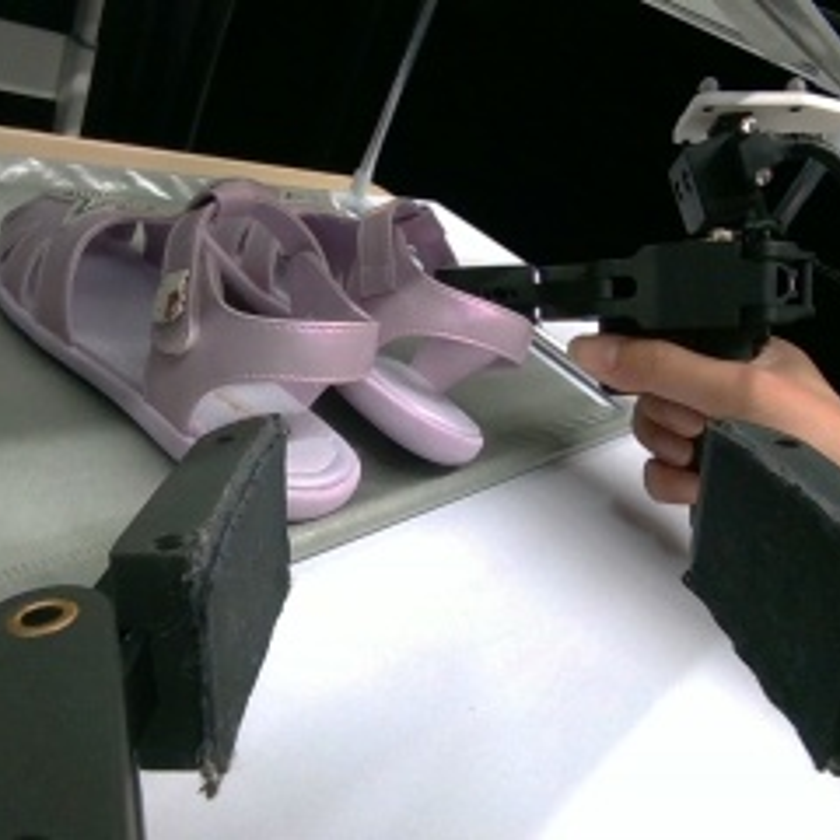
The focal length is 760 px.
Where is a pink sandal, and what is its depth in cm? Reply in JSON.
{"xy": [208, 344], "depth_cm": 20.9}
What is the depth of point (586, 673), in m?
0.241
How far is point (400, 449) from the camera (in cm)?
29.7
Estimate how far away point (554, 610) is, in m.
0.260
